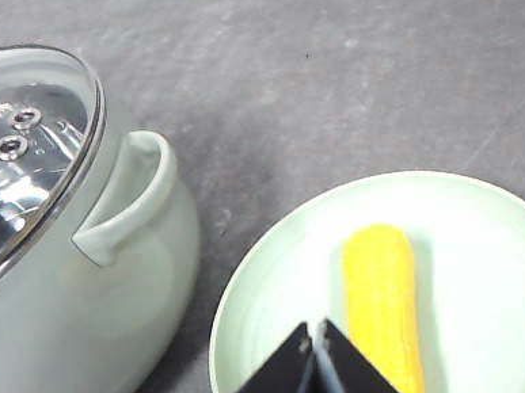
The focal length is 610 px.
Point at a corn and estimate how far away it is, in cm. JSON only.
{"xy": [385, 304], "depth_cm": 31.0}
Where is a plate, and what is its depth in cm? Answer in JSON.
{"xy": [509, 289], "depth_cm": 33.1}
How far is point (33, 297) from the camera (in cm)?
27.9
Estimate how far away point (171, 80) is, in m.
0.59
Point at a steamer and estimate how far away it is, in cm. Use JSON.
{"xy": [22, 289], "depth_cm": 27.4}
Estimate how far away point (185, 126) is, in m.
0.53
